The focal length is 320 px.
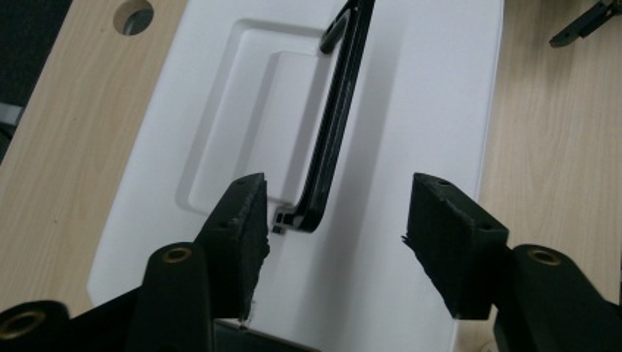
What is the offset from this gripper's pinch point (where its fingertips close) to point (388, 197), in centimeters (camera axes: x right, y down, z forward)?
(2.7, 0.3, 3.8)

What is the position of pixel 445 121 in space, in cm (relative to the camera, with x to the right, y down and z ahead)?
(6.6, -2.7, 15.5)

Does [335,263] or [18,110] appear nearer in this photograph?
[335,263]

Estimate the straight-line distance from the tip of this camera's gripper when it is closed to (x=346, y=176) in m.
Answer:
0.043

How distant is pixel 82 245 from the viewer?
0.314 meters

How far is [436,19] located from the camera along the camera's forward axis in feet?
0.550

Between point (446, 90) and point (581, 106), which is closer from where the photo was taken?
point (446, 90)

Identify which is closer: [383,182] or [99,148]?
[383,182]

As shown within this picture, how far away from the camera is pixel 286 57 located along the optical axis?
0.173 metres

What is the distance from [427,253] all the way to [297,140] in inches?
3.56

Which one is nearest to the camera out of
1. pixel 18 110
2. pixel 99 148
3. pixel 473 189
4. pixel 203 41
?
pixel 473 189

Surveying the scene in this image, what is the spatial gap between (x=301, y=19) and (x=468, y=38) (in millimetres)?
89

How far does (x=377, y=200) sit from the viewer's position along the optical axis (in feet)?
0.498

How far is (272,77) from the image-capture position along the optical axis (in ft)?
0.563

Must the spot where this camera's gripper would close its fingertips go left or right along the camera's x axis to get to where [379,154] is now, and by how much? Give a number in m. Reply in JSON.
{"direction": "right", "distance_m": 0.024}

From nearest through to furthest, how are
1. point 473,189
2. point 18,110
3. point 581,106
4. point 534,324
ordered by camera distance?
point 534,324 → point 473,189 → point 581,106 → point 18,110

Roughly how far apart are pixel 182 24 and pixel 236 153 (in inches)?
3.38

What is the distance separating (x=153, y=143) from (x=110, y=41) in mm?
282

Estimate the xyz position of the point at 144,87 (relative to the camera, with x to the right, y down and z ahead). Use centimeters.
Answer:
(-18.3, -9.8, 34.7)

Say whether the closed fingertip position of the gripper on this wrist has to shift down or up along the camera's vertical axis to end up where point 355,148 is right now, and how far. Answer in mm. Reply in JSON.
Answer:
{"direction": "up", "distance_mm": 21}

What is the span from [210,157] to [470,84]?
13.7cm

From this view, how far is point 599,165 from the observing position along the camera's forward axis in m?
0.281

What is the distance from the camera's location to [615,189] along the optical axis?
27.5 centimetres

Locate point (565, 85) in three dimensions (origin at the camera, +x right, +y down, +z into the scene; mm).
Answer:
(241, -86, 299)

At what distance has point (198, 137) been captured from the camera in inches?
6.56

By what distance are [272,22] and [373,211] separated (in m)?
0.118

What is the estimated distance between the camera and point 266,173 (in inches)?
6.29
